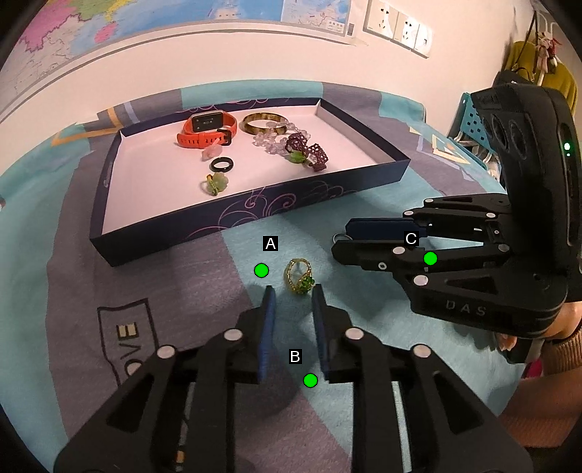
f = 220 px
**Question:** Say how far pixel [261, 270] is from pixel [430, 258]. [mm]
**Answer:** 100

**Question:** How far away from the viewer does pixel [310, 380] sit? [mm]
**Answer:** 102

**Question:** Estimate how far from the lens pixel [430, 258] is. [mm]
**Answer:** 97

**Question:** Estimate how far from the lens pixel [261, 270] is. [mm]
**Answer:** 141

